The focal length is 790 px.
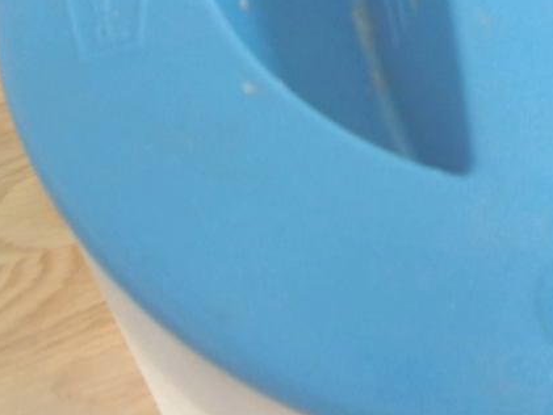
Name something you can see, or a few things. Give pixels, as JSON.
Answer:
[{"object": "blue lid", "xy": [352, 154]}]

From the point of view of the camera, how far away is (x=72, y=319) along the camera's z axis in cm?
31.6

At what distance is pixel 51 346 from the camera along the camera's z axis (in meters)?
0.315

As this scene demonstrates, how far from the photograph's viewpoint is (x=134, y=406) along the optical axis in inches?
12.00

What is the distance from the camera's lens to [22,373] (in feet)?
1.020

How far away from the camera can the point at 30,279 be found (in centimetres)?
32.5

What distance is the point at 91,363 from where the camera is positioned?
1.018ft

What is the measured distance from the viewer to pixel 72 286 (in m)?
0.319
